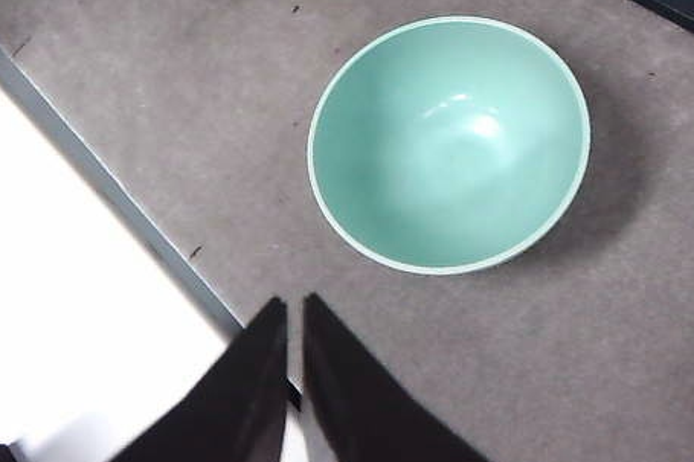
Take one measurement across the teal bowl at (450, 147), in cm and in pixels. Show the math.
Actual size ~ 12.1 cm
Edge pixels: (308, 145), (589, 145)
Apparent size = 589 - 308 = 281 px
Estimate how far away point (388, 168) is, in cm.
34.9
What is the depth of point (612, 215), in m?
0.312
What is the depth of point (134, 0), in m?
0.466
